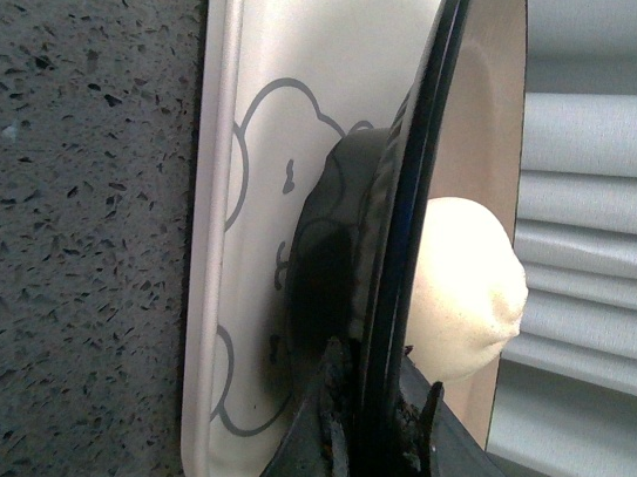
Is the gap between the camera and pixel [36, 28] smaller than 0.1 metres? Reply YES or NO. YES.
Find the depth of pixel [147, 375]. Use metres. Leave out the unit. 0.112
Farther one, pixel [334, 429] or the bun seen at [460, 290]? bun seen at [460, 290]
From the camera, how far is pixel [431, 406]? Use metres. Leave out the unit. 0.074
